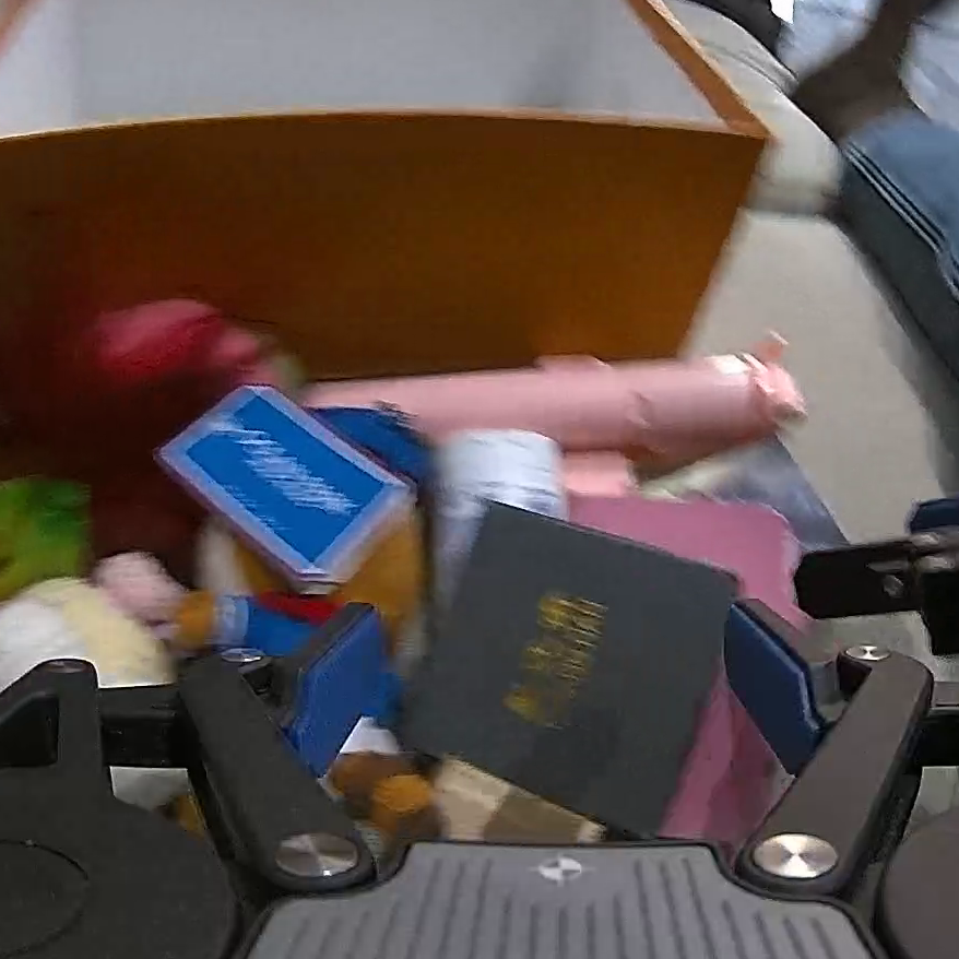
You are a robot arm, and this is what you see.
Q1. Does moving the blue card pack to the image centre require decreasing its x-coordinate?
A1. no

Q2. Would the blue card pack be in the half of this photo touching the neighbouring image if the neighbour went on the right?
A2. no

